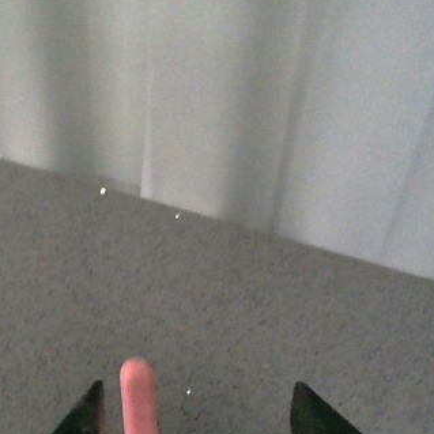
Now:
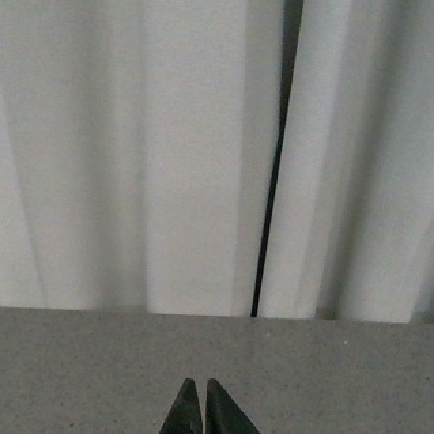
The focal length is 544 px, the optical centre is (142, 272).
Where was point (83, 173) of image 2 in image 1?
out of view
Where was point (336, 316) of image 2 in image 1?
out of view
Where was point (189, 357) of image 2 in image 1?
out of view
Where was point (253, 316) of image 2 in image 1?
out of view
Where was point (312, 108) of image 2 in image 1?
out of view
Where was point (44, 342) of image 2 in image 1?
[386, 314]
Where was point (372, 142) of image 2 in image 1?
out of view
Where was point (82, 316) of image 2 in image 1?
out of view
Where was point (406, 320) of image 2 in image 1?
out of view
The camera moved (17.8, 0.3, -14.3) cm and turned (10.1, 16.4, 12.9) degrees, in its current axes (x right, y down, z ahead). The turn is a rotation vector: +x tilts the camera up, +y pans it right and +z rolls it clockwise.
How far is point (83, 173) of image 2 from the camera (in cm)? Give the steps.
Match in image 1: out of view, so can't triangulate
Estimated depth ~ 54.4 cm
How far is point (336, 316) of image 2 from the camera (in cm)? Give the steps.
Match in image 1: out of view, so can't triangulate
Estimated depth ~ 64.2 cm
